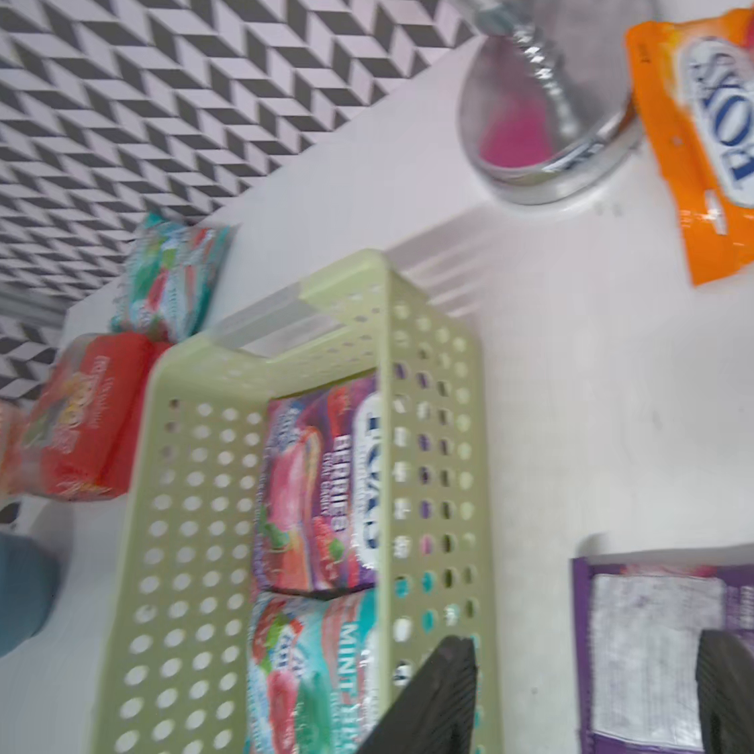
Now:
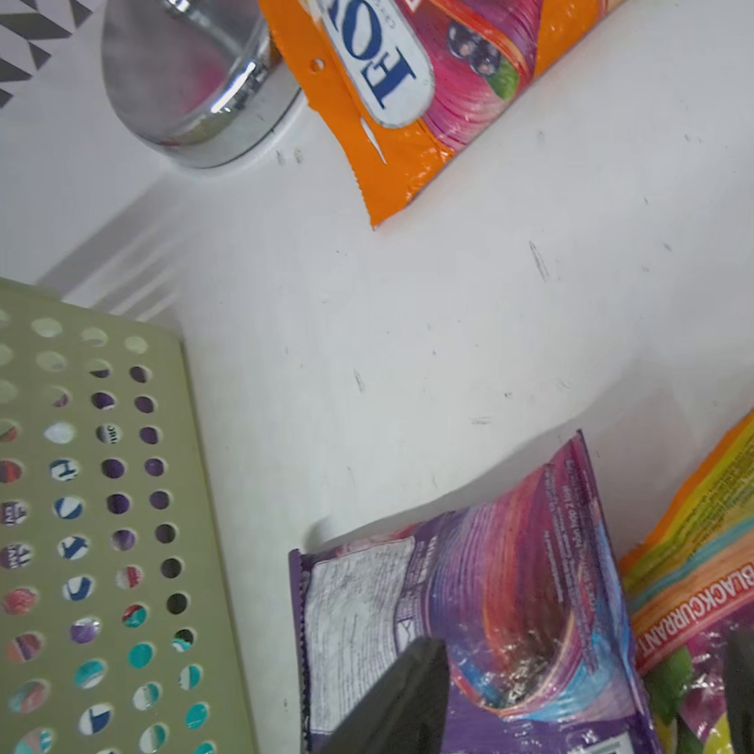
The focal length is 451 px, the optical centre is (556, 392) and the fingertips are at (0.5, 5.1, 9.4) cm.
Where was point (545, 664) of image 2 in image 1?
out of view
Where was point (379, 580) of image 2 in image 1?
[688, 612]
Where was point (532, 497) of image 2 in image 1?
out of view
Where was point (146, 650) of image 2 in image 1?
[430, 616]
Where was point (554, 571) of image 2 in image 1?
out of view
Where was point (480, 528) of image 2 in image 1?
out of view
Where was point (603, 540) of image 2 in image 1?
out of view
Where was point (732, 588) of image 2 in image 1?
out of view
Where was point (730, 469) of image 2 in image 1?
out of view
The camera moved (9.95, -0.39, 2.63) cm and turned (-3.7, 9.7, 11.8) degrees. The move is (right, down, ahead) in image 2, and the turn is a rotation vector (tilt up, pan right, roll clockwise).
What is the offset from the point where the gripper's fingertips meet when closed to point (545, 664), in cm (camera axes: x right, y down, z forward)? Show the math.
Same point in image 1: out of view, so can't triangulate
Depth by eye: about 12.9 cm
Right of the camera: about -0.3 cm
Down from the camera: about 7.3 cm
From the fingertips = (right, down, depth) - fingertips = (-0.3, 7.3, 12.9) - (0.5, 5.1, 9.4) = (-0.8, 2.2, 3.5) cm
Is that point where the fingertips would close? no
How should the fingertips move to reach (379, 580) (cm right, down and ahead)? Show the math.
Same point in image 1: (688, 612)
Lens distortion: small
Corrected for the turn = (688, 612) rotated by (3.7, -9.7, -11.8) degrees = (642, 547)
Parallax in x = 642 - 379 = 263 px
Pixels from centre = 642 - 556 = 86 px
Depth = (focal length * move right - pixels from centre * move ahead) / parallax = (451 * 9.95 - 86 * 2.63) / 263 = (4487.45 - 226.18) / 263 = 4261.27 / 263 = 16.2 cm
Right of the camera: about -6.4 cm
Down from the camera: about 6.3 cm
From the fingertips = (right, down, depth) - fingertips = (-6.4, 6.3, 16.2) - (0.5, 5.1, 9.4) = (-6.9, 1.2, 6.8) cm
Is that point where the fingertips would close? no
